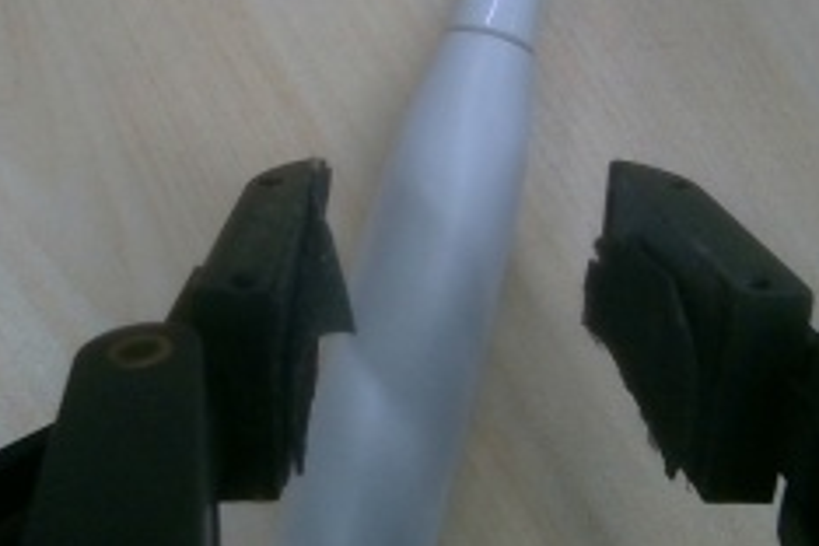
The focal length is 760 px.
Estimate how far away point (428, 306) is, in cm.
9.9
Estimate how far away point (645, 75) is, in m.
0.145
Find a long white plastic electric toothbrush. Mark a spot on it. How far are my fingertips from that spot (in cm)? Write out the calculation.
Where the fingertips would meet: pixel (454, 212), depth ≈ 11.2 cm
Long white plastic electric toothbrush: pixel (365, 505), depth ≈ 9.5 cm
Ahead = object depth − fingertip depth = 9.5 − 11.2 = -1.7 cm
Right of the fingertips ≈ -1.2 cm
Down from the fingertips ≈ 3.6 cm
Straight-line distance = √(ahead² + right² + down²) = √((-1.7)² + (-1.2)² + 3.6²) = 4.2 cm
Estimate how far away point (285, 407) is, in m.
0.071
